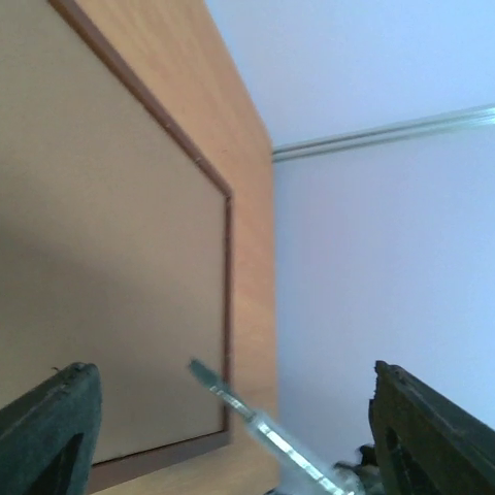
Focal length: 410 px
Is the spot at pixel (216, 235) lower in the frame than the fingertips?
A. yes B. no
B. no

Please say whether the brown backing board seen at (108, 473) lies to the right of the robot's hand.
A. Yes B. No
B. No

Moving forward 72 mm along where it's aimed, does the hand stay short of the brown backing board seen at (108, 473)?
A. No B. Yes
B. Yes

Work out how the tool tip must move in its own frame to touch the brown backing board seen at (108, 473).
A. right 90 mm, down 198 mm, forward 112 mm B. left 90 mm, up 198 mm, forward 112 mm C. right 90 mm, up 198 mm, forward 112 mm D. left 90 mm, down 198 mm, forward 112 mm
D. left 90 mm, down 198 mm, forward 112 mm

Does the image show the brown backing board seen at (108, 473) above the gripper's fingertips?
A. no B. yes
A. no

